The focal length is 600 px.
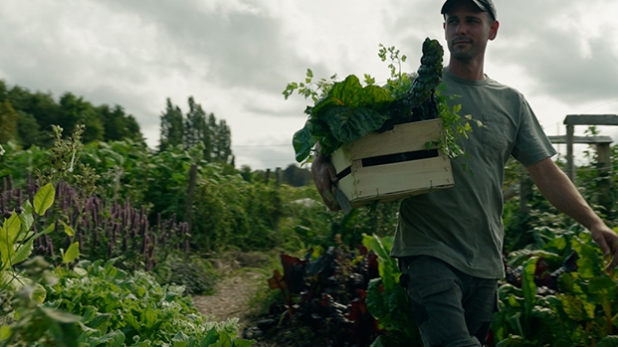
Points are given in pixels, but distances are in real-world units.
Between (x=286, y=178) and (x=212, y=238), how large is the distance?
8.70m

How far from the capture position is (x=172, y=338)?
2982 mm

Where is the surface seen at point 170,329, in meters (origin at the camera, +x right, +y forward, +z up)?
(-0.71, 3.23, -0.81)

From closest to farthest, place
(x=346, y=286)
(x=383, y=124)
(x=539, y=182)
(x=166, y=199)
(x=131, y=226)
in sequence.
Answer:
(x=383, y=124)
(x=539, y=182)
(x=346, y=286)
(x=131, y=226)
(x=166, y=199)

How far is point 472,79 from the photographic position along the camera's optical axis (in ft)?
9.26

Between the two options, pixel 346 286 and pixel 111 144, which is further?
pixel 111 144

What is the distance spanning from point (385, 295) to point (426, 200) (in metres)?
1.31

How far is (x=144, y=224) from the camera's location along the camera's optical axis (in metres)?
5.94

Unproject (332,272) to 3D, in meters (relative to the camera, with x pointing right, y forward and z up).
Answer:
(0.21, 5.12, -0.84)

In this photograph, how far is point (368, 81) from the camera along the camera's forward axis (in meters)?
2.30

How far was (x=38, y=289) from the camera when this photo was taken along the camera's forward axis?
2.42 meters

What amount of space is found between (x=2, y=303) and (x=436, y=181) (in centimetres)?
148

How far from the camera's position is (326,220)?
26.8 ft

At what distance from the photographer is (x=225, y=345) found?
2511 mm

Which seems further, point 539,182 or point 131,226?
point 131,226

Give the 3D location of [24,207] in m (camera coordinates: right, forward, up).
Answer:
(-1.18, 2.61, -0.14)

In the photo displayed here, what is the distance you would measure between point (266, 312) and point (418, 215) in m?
3.39

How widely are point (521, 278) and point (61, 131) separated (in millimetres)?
2657

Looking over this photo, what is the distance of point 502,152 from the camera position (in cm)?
276

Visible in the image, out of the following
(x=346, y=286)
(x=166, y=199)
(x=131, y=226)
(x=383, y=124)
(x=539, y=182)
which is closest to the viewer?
(x=383, y=124)

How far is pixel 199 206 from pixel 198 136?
135 feet

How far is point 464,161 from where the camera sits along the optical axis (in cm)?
259
